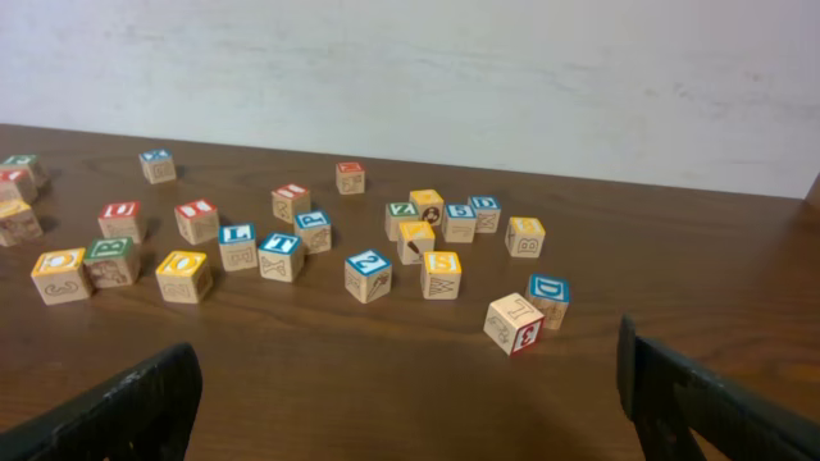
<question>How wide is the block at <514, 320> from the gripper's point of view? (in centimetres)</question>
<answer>4 cm.</answer>
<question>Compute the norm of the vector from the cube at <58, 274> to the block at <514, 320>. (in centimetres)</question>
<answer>34 cm.</answer>
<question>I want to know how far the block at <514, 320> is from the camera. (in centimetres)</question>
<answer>30 cm.</answer>
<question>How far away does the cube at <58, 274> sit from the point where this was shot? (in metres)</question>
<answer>0.31 m.</answer>
